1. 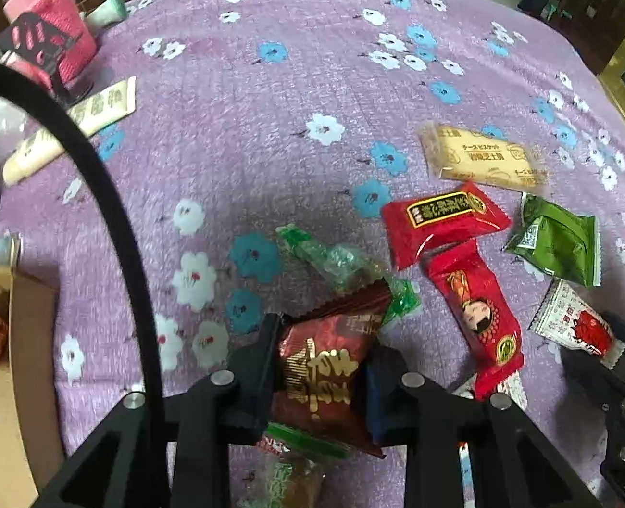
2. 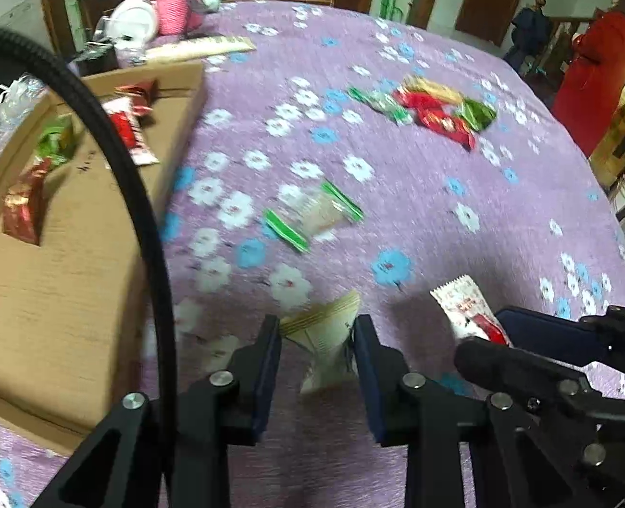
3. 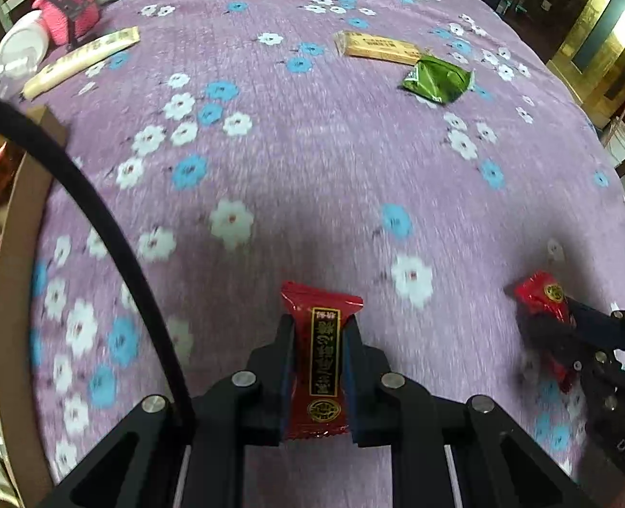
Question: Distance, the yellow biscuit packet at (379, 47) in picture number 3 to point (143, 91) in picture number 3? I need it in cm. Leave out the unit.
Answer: 19.7

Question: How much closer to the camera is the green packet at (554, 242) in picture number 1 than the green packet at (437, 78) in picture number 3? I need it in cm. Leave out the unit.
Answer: 6.0

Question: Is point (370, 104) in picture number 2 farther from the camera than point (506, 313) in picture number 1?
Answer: yes

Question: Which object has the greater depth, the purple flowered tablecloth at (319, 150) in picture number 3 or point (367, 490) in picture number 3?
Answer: purple flowered tablecloth at (319, 150) in picture number 3

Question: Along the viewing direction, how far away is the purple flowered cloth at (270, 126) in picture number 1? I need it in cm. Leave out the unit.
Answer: 16.3

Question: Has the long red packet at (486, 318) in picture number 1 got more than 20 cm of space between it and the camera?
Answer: no

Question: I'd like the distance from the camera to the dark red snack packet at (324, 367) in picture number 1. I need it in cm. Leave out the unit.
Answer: 9.2

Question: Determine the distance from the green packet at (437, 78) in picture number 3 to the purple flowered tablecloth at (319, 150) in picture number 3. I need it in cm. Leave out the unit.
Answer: 11.4

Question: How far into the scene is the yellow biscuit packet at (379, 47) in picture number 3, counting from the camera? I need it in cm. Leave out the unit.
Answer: 20.3

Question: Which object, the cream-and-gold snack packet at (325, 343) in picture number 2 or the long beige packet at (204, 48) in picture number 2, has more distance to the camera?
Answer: long beige packet

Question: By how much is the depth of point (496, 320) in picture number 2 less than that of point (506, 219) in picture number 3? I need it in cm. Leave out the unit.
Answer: 4.6

